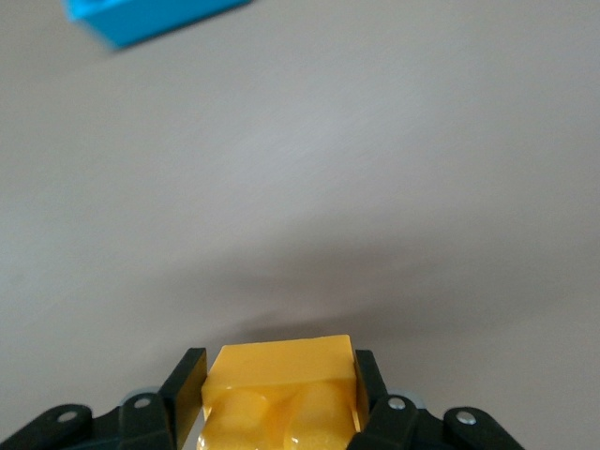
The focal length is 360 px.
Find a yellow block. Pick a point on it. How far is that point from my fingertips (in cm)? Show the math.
Where the fingertips would meet: at (280, 366), depth ≈ 16.4 cm
Yellow block: at (282, 394), depth ≈ 14.0 cm
Forward = object depth - fingertip depth = 14.0 - 16.4 = -2.4 cm
Right of the fingertips ≈ 0.2 cm
Down from the fingertips ≈ 0.2 cm
Straight-line distance = √(forward² + right² + down²) = √((-2.4)² + 0.2² + 0.2²) = 2.4 cm
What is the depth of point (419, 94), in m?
0.219
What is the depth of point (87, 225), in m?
0.230
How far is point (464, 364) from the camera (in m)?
0.233
